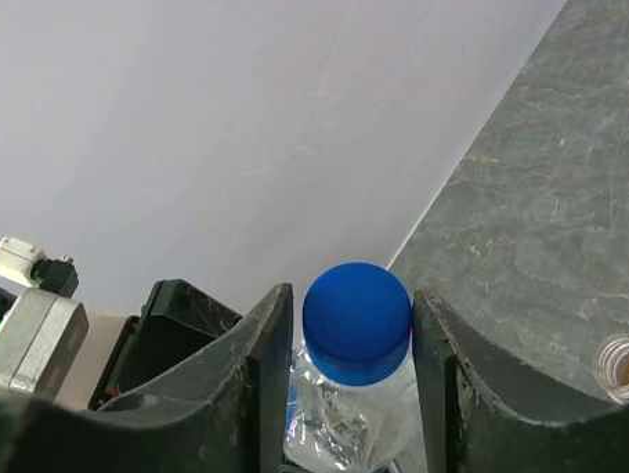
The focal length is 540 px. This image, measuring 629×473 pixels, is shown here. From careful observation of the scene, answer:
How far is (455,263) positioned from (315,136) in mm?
252

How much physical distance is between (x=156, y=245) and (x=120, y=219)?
0.056 m

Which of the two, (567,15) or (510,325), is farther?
(567,15)

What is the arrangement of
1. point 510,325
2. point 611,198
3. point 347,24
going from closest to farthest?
point 611,198
point 510,325
point 347,24

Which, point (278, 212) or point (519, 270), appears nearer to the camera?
point (519, 270)

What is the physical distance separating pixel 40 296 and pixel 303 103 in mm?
515

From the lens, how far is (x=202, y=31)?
2.104 ft

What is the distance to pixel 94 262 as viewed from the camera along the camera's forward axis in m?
0.716

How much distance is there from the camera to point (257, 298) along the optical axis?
0.793 m

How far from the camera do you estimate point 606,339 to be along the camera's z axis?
1.365 feet

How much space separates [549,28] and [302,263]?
1.491 feet

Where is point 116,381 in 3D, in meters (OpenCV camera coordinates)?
(-0.092, 0.068, 0.261)

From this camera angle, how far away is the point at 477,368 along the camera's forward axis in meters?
0.088

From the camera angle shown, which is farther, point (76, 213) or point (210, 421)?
point (76, 213)

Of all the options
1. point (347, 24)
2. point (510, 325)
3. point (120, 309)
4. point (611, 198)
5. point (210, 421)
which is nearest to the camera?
point (210, 421)

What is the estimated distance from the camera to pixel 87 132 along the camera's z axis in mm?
655

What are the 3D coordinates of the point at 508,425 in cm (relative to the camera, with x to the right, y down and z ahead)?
(2.2, 2.1, 6.0)

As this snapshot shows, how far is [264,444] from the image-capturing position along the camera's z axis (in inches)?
3.89

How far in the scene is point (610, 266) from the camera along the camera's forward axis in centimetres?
43.9

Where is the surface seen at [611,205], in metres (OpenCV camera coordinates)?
(0.268, -0.028, 0.466)

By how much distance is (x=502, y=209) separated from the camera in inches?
23.20

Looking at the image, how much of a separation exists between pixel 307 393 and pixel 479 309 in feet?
1.346

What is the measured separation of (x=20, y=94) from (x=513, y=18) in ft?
2.047
